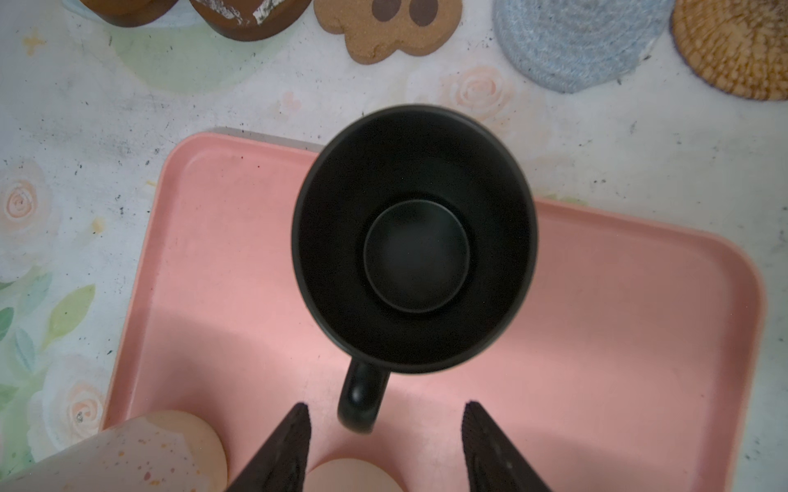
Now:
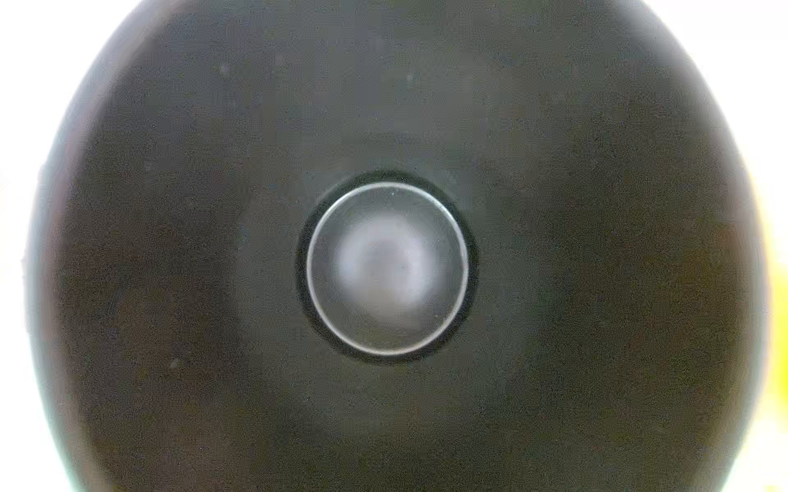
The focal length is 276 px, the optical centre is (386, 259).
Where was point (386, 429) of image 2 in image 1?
moved
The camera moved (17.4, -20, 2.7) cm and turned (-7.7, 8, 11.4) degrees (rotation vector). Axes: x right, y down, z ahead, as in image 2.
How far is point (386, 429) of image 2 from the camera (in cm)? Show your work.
Match in image 1: it moved, so can't triangulate
Depth by eye ≈ 7.9 cm
